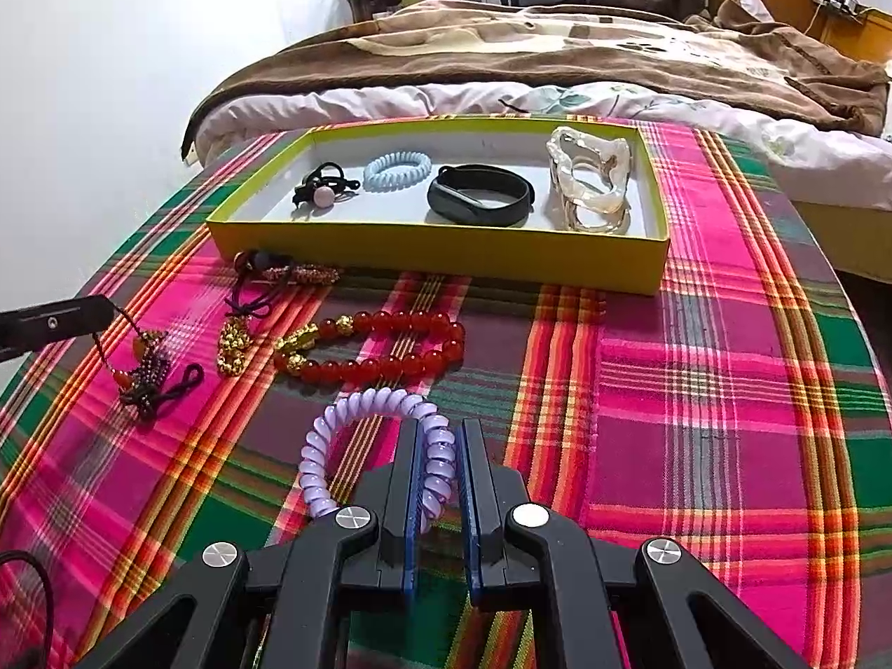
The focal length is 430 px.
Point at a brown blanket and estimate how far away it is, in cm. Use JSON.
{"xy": [740, 61], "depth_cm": 85.9}
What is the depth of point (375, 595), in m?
0.06
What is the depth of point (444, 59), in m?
0.80
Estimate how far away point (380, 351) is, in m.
0.20
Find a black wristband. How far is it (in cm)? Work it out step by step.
Pixel: (448, 200)
Opposite edges: (428, 190), (534, 199)
Size in pixels = sqrt((534 - 428)^2 + (199 - 190)^2) = 106 px
Actual size ≈ 6.4 cm
Depth = focal length * actual size / size in pixels = 430 * 6.4 / 106 = 26.0 cm
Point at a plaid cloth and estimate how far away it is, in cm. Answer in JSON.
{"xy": [717, 412], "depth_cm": 14.7}
